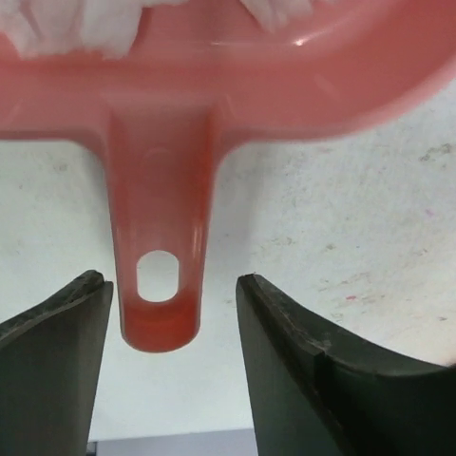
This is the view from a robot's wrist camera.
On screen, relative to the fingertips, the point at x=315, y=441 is lower.
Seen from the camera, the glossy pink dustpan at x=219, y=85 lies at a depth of 106 mm.
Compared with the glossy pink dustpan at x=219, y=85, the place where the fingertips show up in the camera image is lower.
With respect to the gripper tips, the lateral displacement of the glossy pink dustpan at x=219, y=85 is 13 mm right.
